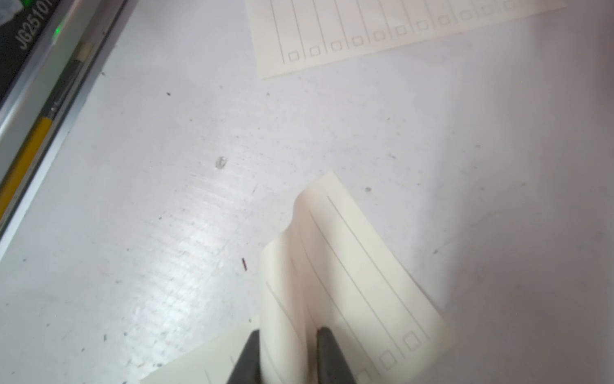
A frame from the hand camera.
Prompt: How much further from the camera does the receipt located at (356, 284) appear to be than the spot at pixel (303, 362) in inches? Reply in plain English.
Response: 0.9 in behind.

Prompt: How much further from the camera does the spot at pixel (478, 246) appear to be than the spot at pixel (248, 358) in inches? Reply in plain English.
Response: 1.2 in behind.

Prompt: Is the spot at pixel (295, 277) more distant from the camera than 2 in?
Response: yes

Prompt: What's the camera's distance to the spot at pixel (79, 223) in inches? Reply in plain English.
Response: About 4.4 in from the camera.

Prompt: Is the spot at pixel (448, 352) in excess of 2.6 in from the lens?
Response: yes

